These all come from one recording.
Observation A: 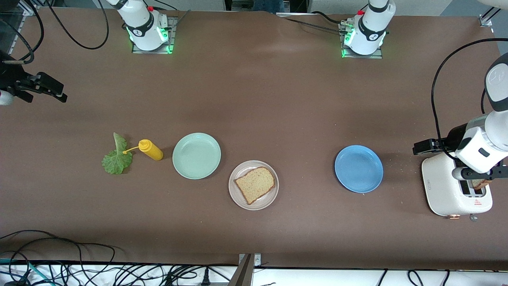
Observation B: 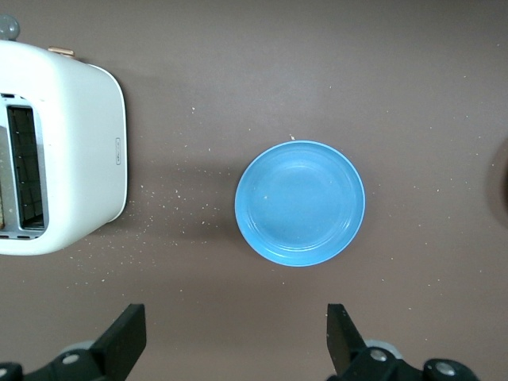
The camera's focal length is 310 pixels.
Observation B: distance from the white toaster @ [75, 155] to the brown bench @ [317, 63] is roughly 13.5 in
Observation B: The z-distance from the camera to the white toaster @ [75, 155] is 12.8 in.
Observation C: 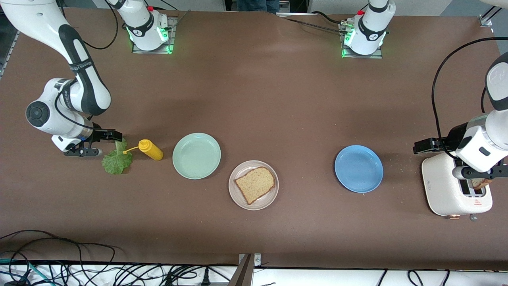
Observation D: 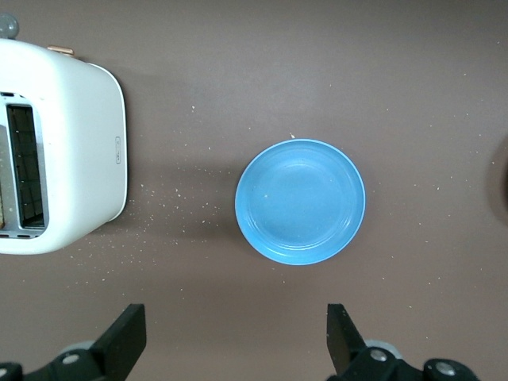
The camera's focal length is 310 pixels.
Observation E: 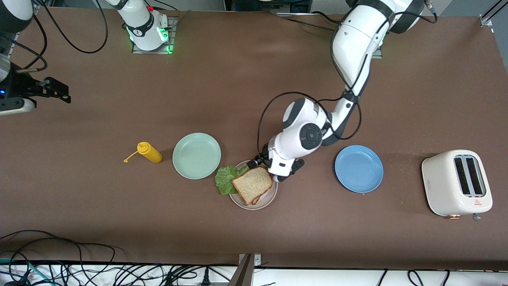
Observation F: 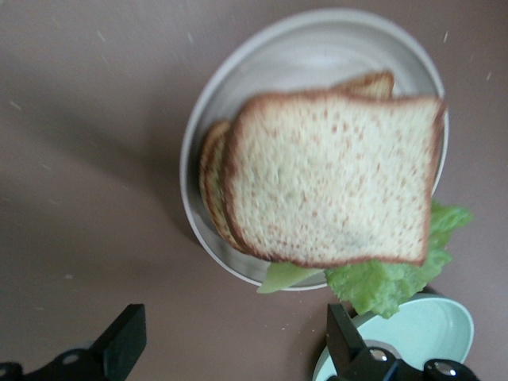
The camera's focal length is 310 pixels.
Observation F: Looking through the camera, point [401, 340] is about 14.1 in away.
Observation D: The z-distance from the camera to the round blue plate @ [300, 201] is 19.1 in.
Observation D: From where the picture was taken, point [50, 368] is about 3.9 in away.
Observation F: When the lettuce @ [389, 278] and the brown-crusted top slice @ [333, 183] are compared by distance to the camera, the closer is the brown-crusted top slice.
